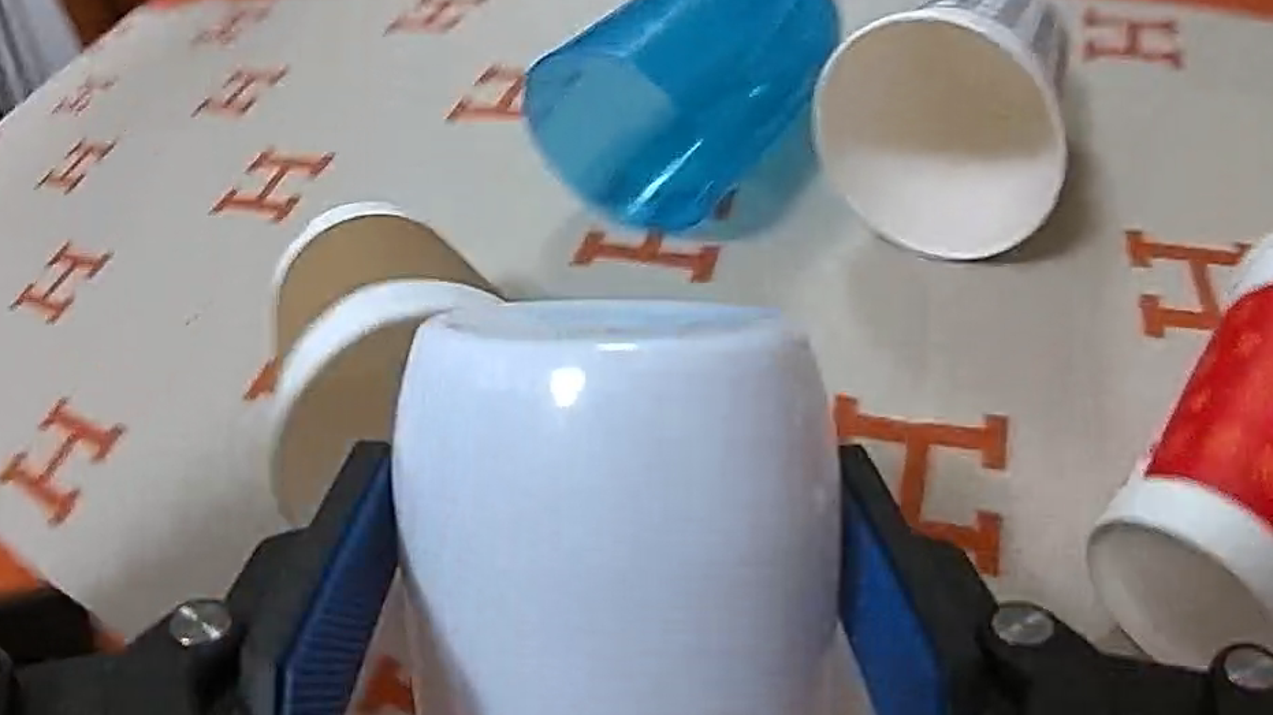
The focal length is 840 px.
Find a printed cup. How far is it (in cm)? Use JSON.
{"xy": [944, 141], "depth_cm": 22.0}
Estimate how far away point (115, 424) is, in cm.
24.0
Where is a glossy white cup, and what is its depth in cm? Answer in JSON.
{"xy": [617, 486], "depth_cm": 8.6}
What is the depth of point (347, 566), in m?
0.09
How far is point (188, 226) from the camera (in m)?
0.32
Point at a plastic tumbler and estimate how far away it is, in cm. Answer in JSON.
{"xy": [662, 104], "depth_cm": 22.7}
